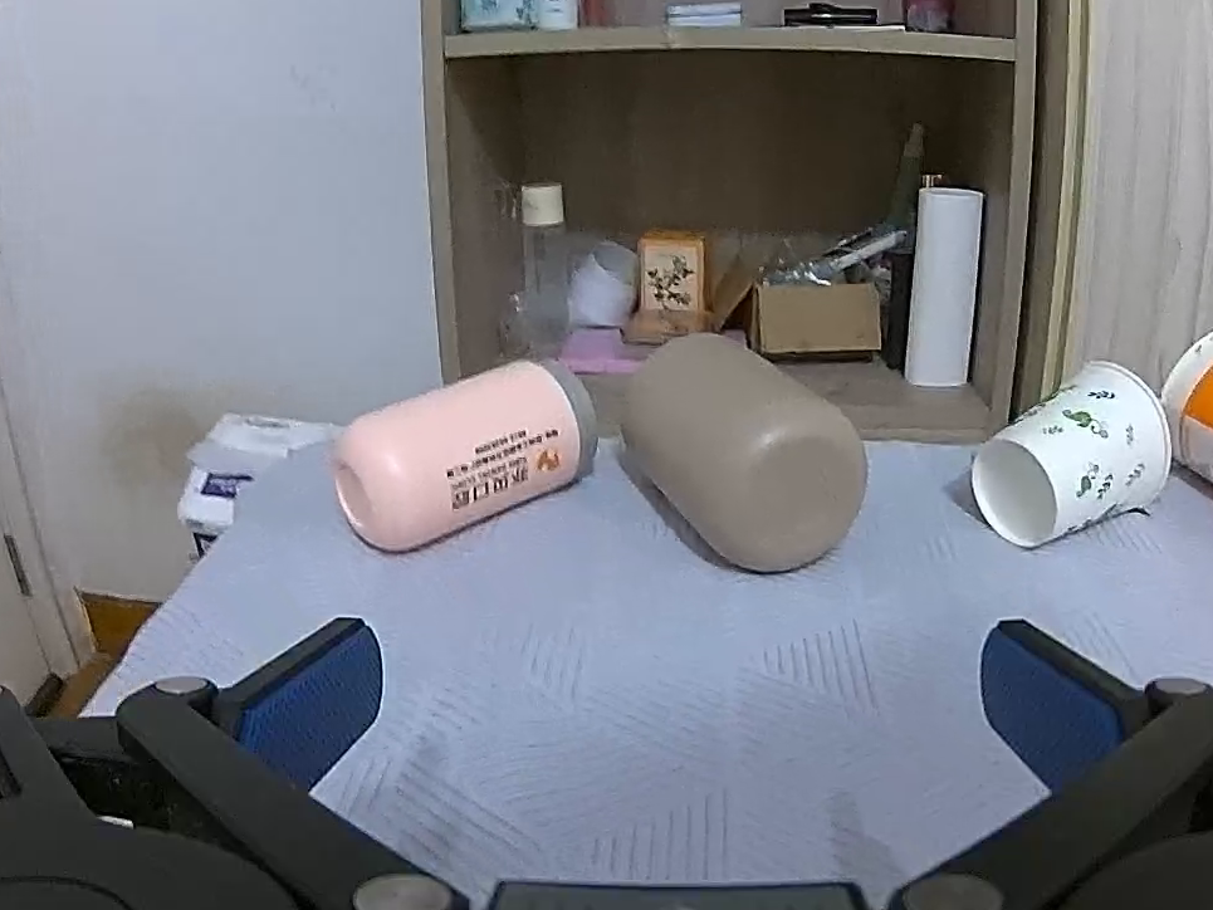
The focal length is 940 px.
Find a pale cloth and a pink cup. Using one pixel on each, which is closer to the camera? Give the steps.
Pale cloth: pixel (661, 678), depth: about 31.2 cm
Pink cup: pixel (460, 473), depth: about 38.0 cm
Compare the depths: 31.2 < 38.0
Closer: pale cloth
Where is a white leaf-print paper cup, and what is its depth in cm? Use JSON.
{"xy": [1076, 470], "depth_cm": 37.3}
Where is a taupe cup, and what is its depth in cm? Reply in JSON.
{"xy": [749, 470], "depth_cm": 35.1}
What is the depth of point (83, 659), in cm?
133.1
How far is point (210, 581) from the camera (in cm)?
35.7
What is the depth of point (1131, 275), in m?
0.658
